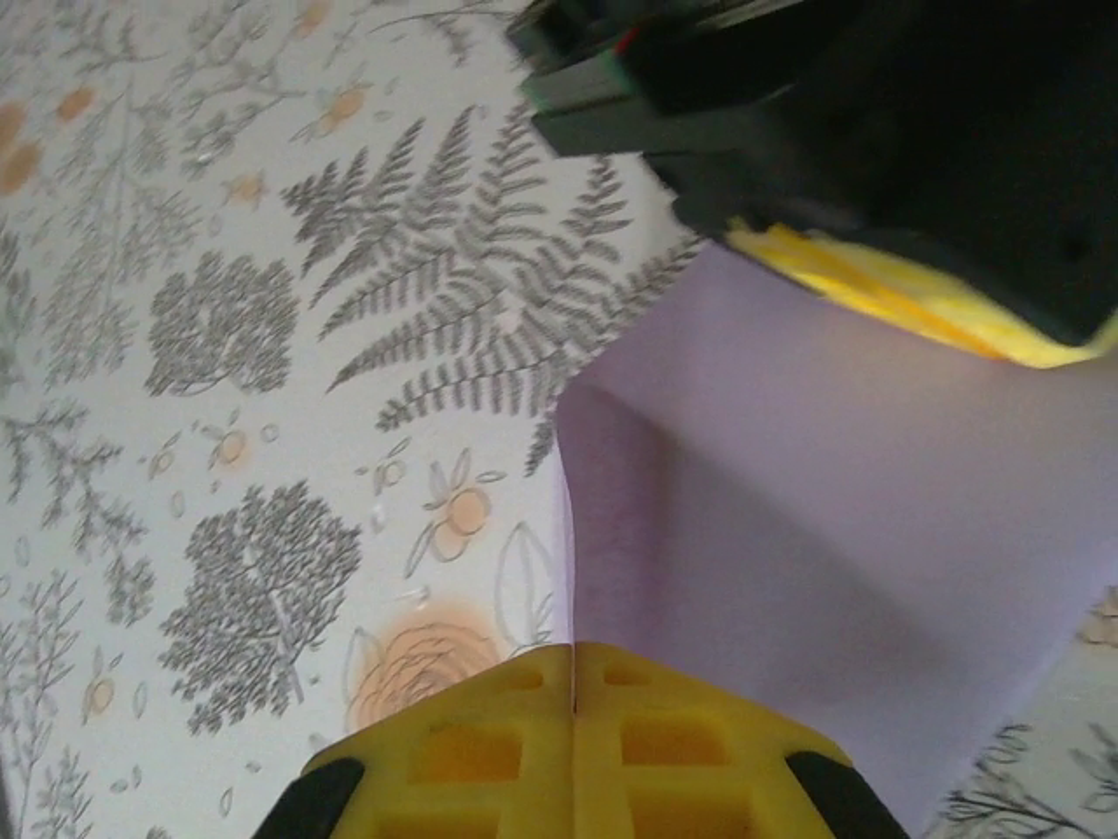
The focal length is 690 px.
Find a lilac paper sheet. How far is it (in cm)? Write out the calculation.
Position in the image: (848, 520)
Endpoints: (603, 356), (1072, 628)
Apparent size = √((1072 - 603)² + (628 - 356)²) = 542 px
Physical size ≈ 10.1 cm
Depth = focal length · physical size / apparent size = 690 · 10.1 / 542 = 12.9 cm
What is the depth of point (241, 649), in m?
0.168
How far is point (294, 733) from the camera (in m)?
0.155
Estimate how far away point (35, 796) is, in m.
0.175
